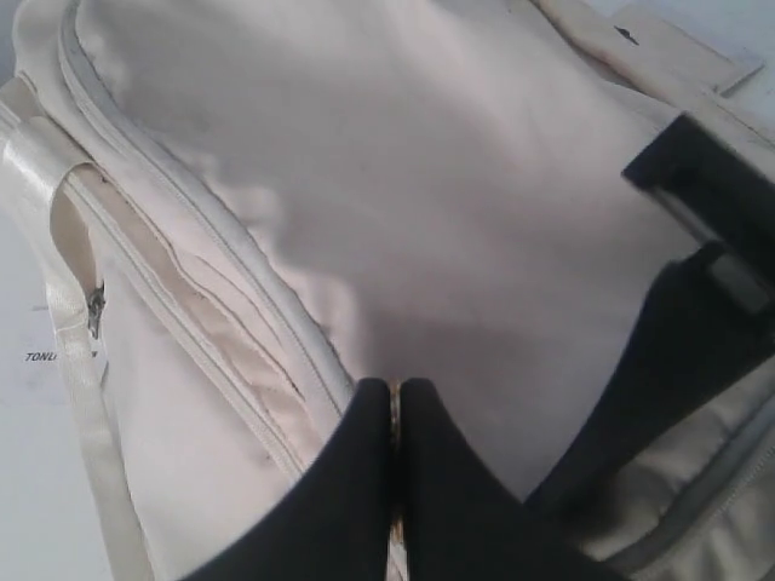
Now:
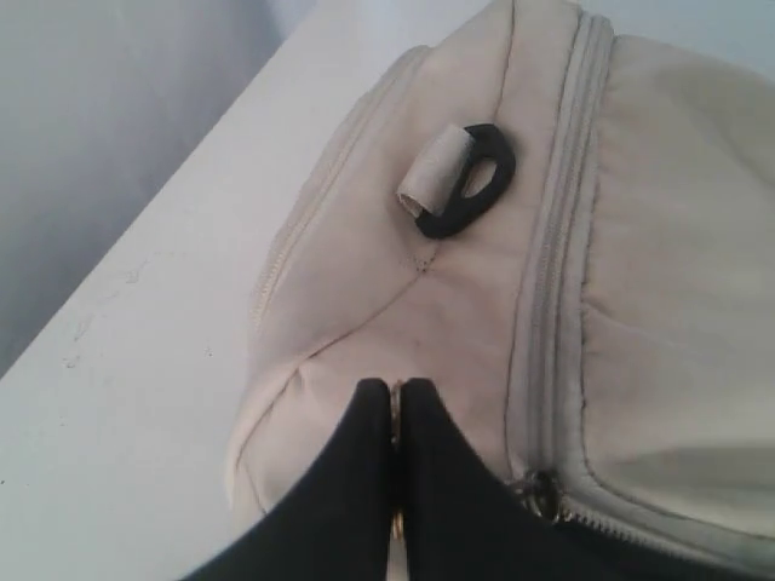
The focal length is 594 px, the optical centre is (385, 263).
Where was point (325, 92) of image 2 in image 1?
out of view
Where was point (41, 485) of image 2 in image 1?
out of view
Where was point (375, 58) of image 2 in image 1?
out of view
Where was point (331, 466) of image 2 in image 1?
on the gripper
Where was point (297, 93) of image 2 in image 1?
out of view
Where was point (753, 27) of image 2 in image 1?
out of view
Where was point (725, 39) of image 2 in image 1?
out of view
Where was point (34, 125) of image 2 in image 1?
out of view
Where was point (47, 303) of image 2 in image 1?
out of view
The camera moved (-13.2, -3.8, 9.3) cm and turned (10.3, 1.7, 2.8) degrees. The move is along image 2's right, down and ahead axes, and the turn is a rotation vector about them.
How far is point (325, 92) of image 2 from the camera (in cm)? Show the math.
In image 1: out of view, so can't triangulate
Depth ≈ 55.5 cm
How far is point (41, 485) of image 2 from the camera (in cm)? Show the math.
In image 1: out of view, so can't triangulate
Depth ≈ 34.1 cm
